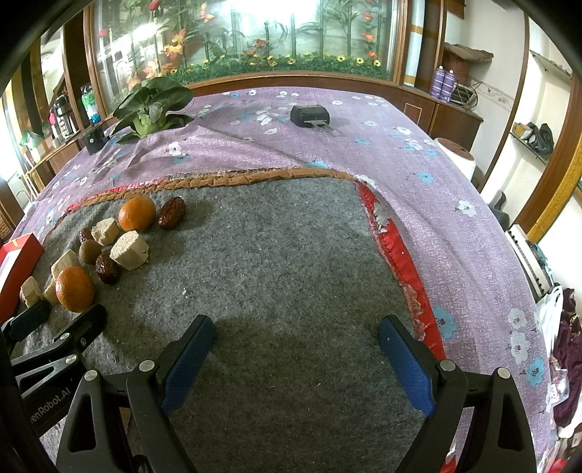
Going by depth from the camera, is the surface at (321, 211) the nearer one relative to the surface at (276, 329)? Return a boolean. false
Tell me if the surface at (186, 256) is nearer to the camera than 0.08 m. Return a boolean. false
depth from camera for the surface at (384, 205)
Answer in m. Its depth is about 0.168 m.
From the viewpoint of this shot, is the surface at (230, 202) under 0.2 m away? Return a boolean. true
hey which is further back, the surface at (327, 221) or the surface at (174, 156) The surface at (174, 156) is farther.
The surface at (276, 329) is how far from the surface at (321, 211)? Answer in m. I get 0.094 m.
